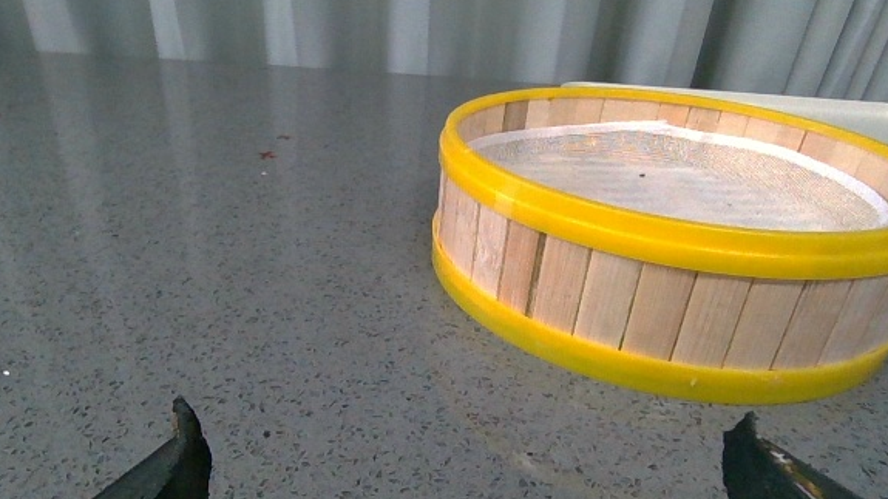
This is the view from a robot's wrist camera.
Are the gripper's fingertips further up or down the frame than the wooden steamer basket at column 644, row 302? The gripper's fingertips are further down in the frame.
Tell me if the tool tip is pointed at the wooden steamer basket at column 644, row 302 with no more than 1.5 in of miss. no
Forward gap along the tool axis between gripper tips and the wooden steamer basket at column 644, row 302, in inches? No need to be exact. Estimated 4 in.
